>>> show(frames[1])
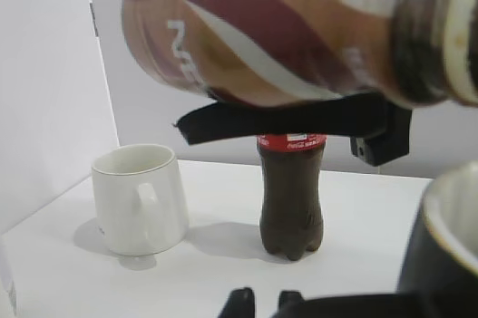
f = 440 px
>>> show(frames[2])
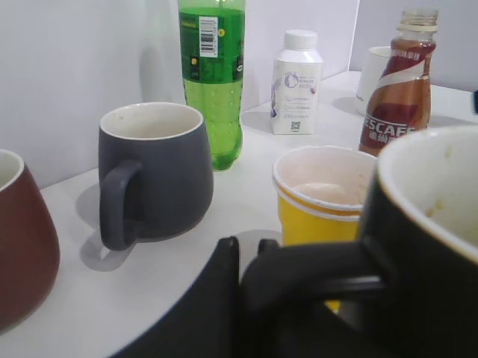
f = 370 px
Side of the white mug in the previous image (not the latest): left.
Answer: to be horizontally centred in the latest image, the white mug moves left.
